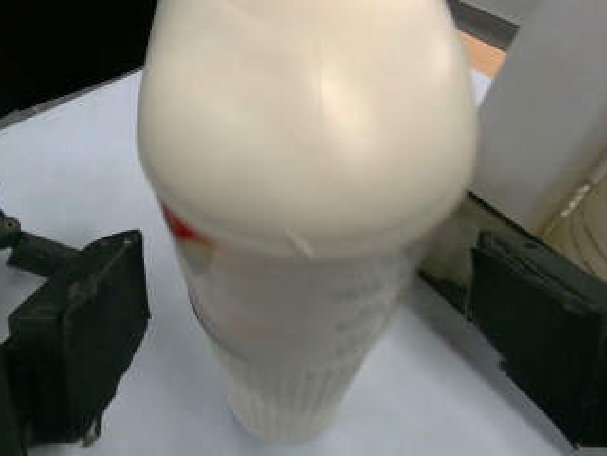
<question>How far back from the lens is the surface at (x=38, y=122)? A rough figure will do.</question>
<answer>31 centimetres</answer>
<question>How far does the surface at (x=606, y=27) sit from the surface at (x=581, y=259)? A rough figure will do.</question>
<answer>8 centimetres</answer>
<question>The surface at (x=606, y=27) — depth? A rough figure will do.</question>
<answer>12 centimetres</answer>
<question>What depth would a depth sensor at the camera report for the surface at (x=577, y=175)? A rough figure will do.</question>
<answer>16 centimetres</answer>
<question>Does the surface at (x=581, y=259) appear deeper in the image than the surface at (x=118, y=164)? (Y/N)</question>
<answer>N</answer>
